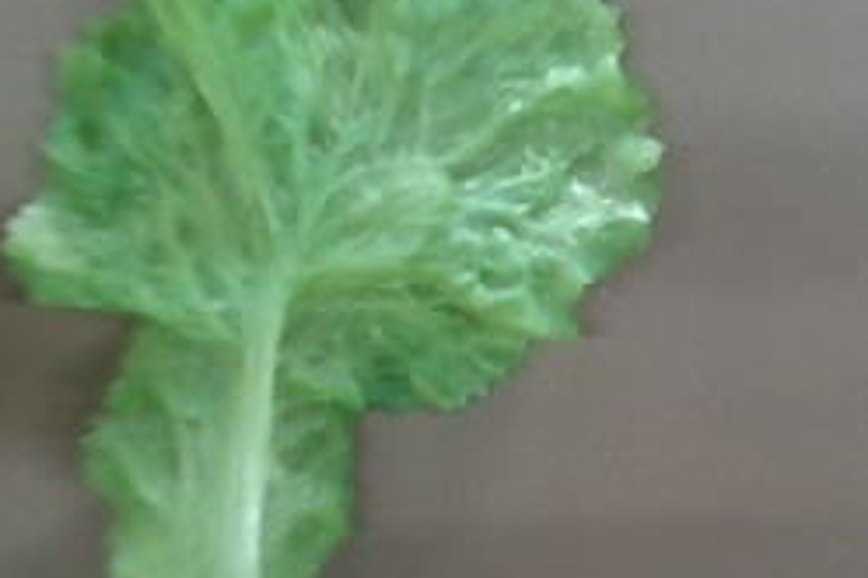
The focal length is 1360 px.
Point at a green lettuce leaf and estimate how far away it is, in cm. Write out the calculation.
Position in the image: (355, 152)
Endpoints: (58, 85), (472, 397)
Size in pixels = √((472 − 58)² + (397 − 85)²) = 518 px
True size ≈ 10.5 cm
Depth = focal length × true size / size in pixels = 1360 × 10.5 / 518 = 27.6 cm
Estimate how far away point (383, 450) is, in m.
0.30
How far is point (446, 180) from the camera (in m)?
0.26
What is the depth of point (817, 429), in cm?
30.4
